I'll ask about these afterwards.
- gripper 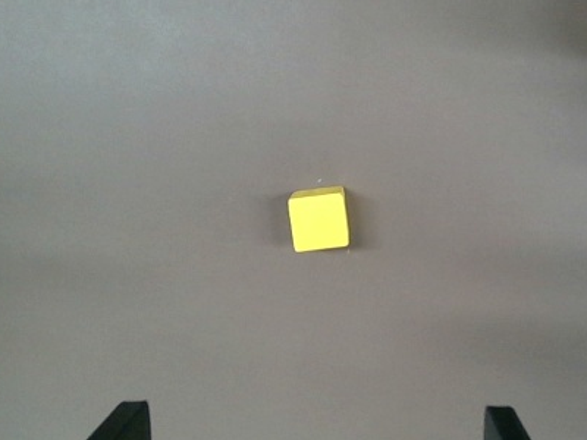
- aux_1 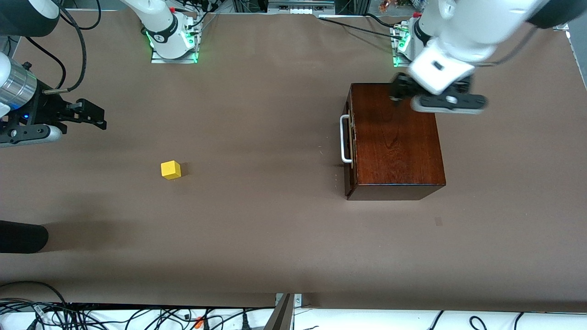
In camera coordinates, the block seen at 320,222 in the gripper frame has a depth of 51.0 centimeters.
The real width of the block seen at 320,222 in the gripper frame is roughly 5.3 centimeters.
